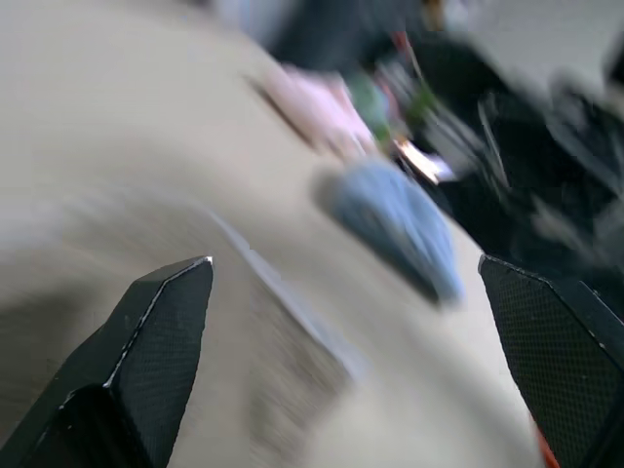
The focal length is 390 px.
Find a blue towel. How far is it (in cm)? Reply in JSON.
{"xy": [380, 205], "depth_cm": 37.0}
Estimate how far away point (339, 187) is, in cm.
46.0
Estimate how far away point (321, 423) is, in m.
0.189
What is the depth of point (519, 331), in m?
0.085
